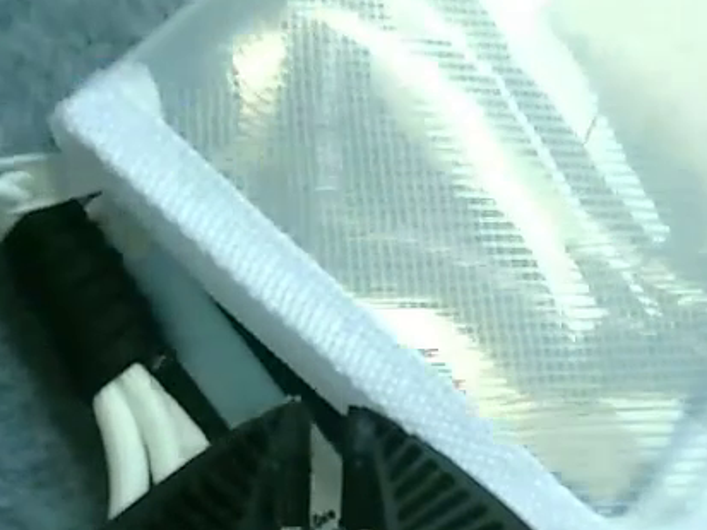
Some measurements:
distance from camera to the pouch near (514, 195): 146 millimeters
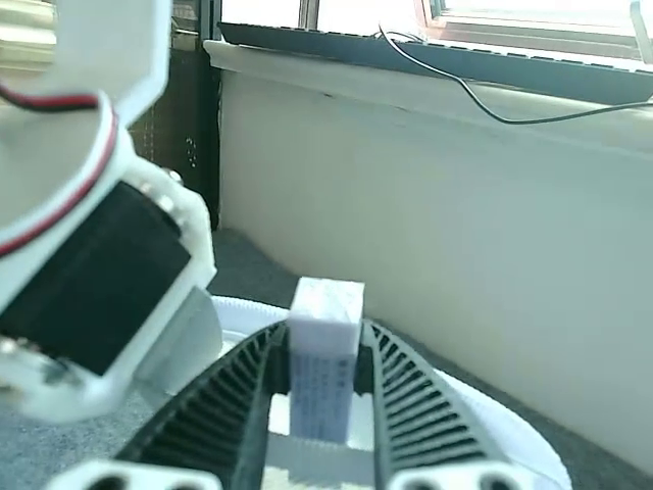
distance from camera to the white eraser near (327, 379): 120 millimeters
